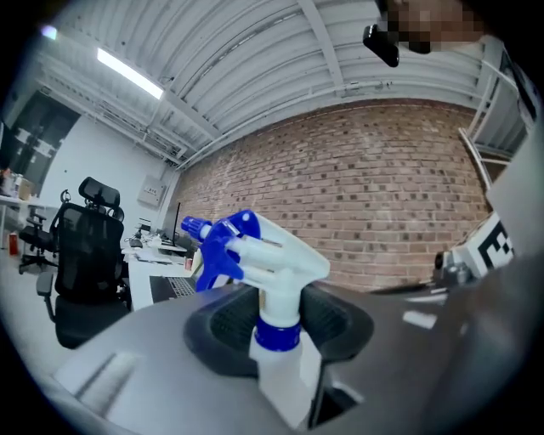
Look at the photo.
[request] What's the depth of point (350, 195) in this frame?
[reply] Approx. 0.70 m
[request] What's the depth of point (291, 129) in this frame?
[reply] Approx. 1.14 m
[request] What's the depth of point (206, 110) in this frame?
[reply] Approx. 1.47 m
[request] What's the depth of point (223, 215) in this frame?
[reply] Approx. 1.22 m
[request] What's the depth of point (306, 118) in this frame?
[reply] Approx. 1.10 m
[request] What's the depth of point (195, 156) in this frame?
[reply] Approx. 2.00 m
